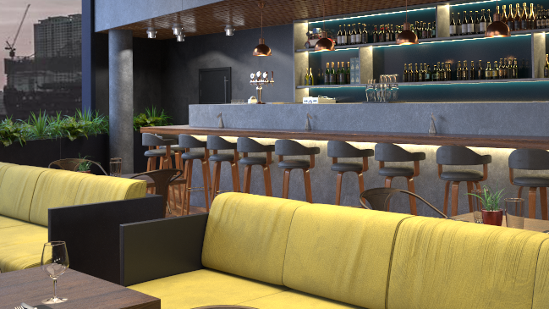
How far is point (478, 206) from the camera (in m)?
4.131
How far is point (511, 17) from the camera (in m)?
9.157
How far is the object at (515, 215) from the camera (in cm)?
381.3
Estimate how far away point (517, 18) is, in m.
9.083
